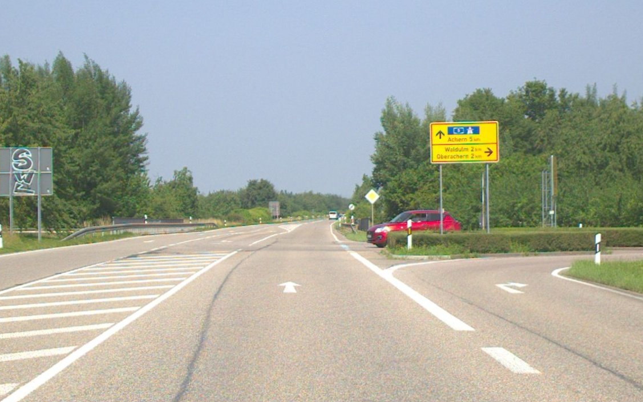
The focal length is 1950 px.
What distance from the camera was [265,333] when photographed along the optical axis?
22.3 meters

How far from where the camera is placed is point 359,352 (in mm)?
19515

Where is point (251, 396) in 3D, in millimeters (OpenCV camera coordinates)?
(-541, 1508, 15127)

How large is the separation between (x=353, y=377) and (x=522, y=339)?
17.1 ft

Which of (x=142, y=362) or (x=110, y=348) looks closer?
(x=142, y=362)

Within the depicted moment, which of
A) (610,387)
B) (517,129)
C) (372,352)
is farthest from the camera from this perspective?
(517,129)

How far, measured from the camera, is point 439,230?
66507 mm

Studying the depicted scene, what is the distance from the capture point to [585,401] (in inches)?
592

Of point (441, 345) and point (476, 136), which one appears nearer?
point (441, 345)

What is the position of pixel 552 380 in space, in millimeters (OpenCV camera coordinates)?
(1975, 1527, 16692)

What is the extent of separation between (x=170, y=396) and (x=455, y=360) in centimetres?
436

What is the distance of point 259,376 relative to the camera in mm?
16863

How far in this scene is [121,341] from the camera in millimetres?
21000

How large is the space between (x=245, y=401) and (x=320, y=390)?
1.06m

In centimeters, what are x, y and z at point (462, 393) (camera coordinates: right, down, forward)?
(112, 152, 1550)

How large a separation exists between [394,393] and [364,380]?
3.91 feet

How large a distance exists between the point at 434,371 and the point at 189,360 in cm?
245

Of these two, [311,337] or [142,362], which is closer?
[142,362]

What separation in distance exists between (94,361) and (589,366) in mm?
4602

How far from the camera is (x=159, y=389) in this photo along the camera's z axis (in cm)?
1588

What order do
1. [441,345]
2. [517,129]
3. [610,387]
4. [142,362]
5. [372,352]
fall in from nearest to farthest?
[610,387] < [142,362] < [372,352] < [441,345] < [517,129]

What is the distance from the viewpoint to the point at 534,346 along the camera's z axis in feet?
68.2

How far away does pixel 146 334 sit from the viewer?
22086 mm
